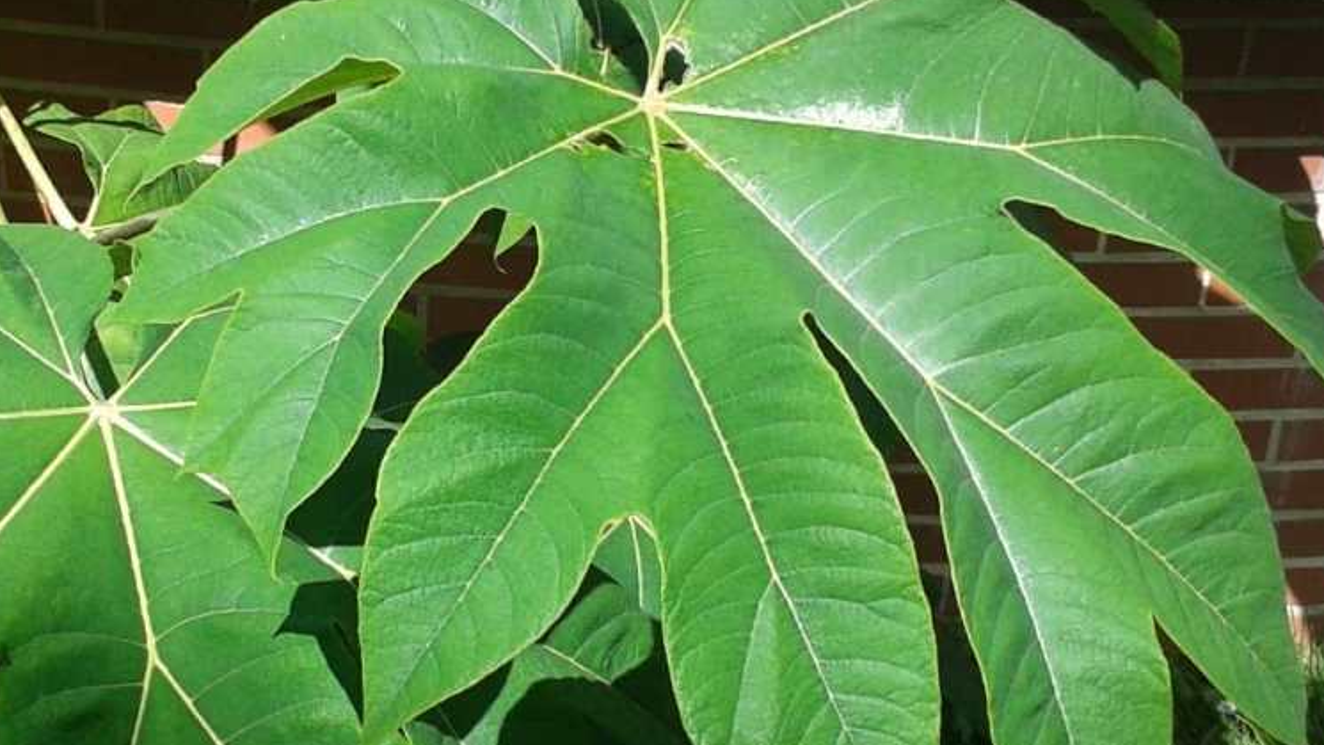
Query: Report the depth value at the red brick at x=178, y=11. Report lengths in m.
Result: Estimated at 3.43 metres.
